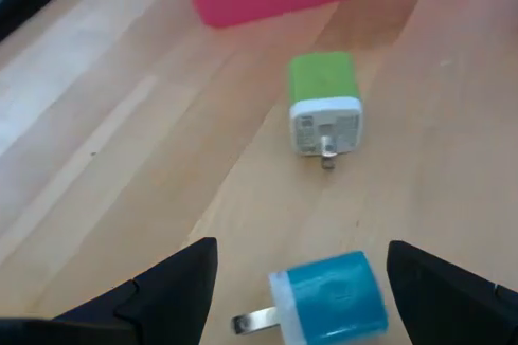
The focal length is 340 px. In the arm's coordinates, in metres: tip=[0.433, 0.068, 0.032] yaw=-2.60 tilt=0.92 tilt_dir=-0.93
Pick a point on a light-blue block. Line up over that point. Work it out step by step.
Light-blue block: pixel (333, 307)
Where the gripper would land: (302, 265)
Error right in the picture ≈ 0.009 m
Error up in the picture ≈ -0.015 m
Picture right, in the arm's axes = (cos(yaw), sin(yaw)) = (cos(-2.60), sin(-2.60)) = (-0.857, -0.516)
Picture up, in the arm's axes = (-sin(yaw), cos(yaw)) = (0.516, -0.857)
Move = error right × picture right + error up × picture up = 0.009 × (-0.857, -0.516) + (-0.015) × (0.516, -0.857) = (-0.015, 0.008) m
Goal = tip + move = (0.433, 0.068) + (-0.015, 0.008) = (0.418, 0.076) m
Length of the move = √((-0.015)² + 0.008²) = 0.017 m
Lined up before moving (within 0.02 m)? 0.017 < 0.02, so yes
